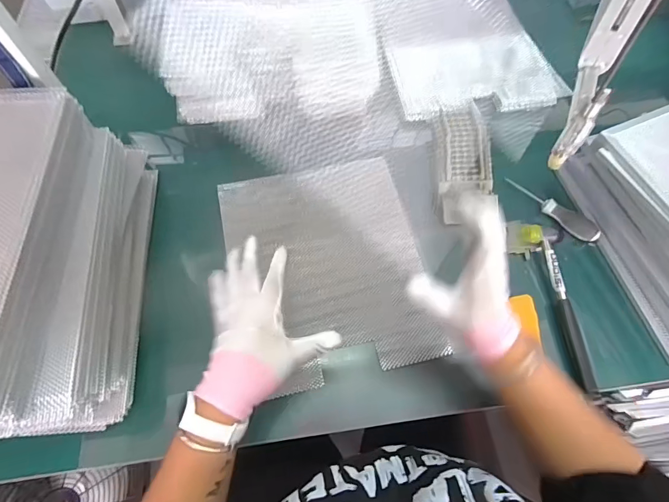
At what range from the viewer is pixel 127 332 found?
47.3cm

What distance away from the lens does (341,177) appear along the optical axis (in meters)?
0.624

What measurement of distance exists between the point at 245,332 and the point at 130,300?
0.203 meters

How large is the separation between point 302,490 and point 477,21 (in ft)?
2.708

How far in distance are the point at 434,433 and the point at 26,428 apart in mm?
592

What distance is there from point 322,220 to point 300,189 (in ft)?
0.204

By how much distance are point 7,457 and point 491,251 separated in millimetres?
610

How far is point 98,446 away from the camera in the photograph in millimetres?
464

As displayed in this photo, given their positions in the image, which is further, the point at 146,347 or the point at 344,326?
the point at 146,347

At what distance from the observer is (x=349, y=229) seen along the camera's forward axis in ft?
1.935

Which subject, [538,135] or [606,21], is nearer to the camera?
[606,21]

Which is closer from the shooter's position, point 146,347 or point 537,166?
point 146,347

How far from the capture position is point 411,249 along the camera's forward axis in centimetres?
55.9

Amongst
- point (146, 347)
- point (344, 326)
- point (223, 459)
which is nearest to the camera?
point (223, 459)

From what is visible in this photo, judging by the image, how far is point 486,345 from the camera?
1.198 ft

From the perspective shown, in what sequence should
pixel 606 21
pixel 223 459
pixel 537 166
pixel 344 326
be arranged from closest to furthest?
pixel 606 21, pixel 223 459, pixel 344 326, pixel 537 166

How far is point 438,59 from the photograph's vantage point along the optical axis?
723 mm

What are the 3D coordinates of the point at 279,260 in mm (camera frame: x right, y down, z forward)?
(-61, 11, 425)

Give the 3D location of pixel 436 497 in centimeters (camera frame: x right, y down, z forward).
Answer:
(7.8, 19.0, 29.6)

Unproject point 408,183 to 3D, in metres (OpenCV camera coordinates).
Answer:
(0.117, -0.107, 0.609)

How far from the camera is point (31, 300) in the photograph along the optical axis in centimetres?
36.9

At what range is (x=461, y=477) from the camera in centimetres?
31.0

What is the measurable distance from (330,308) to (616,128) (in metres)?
0.454
